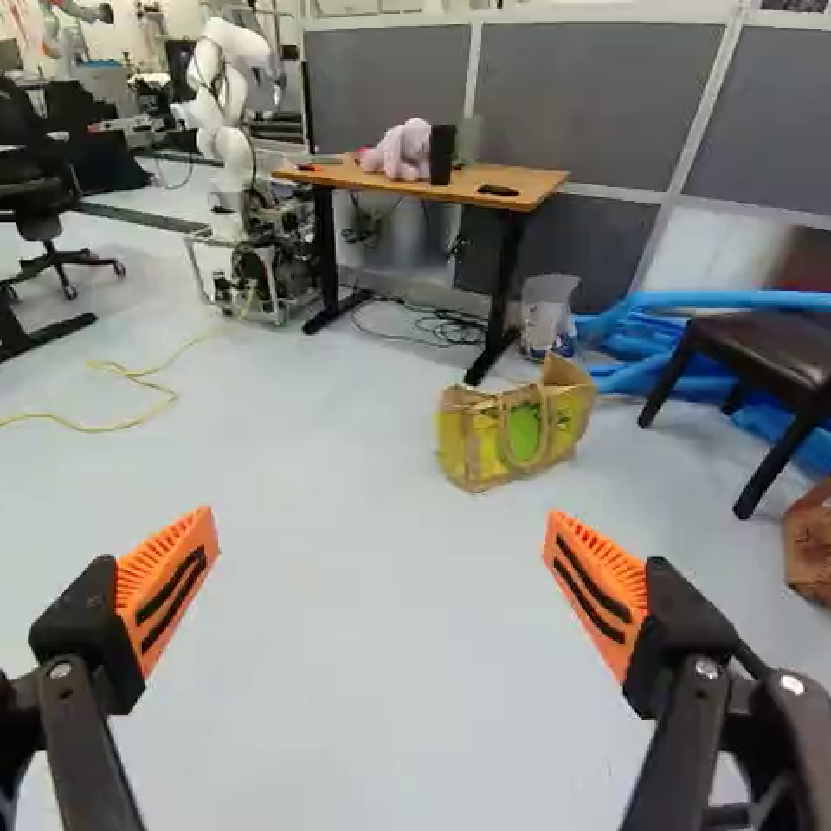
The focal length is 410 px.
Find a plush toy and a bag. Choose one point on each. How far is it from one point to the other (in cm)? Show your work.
Plush toy: at (400, 154), depth ≈ 144.6 cm
Bag: at (499, 437), depth ≈ 128.2 cm
Gap across the image ≈ 104.1 cm
Depth gap = 144.6 - 128.2 = 16.4 cm
Total distance = sqrt(gap across the image^2 + depth gap^2) = sqrt(104.1^2 + 16.4^2) = 105.4 cm
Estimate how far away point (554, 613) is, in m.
1.023
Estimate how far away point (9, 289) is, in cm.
243.9
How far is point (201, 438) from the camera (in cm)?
151.8
